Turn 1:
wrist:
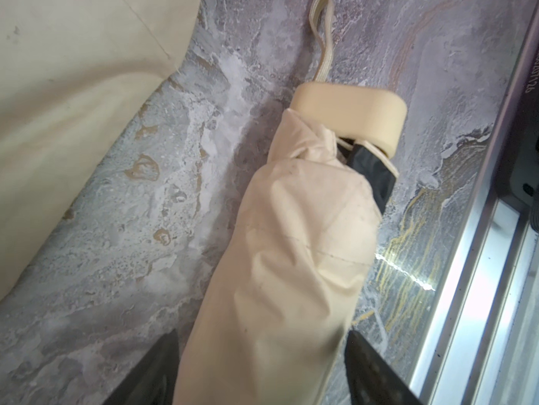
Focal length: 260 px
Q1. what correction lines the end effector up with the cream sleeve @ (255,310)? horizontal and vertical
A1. 0.3 centimeters to the left / 0.9 centimeters up

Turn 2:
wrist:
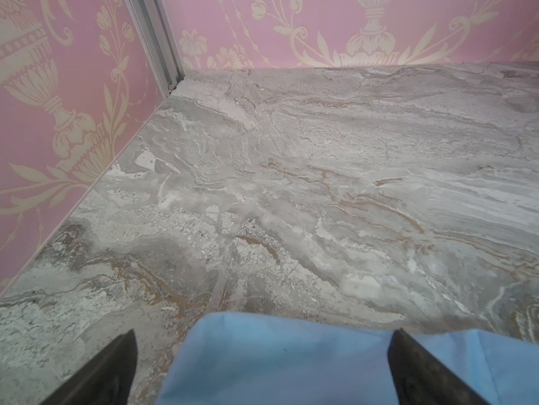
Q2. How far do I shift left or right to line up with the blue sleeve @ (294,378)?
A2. 1.5 centimeters to the right

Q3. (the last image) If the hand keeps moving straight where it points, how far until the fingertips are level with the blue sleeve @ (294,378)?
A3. approximately 1.0 centimeters

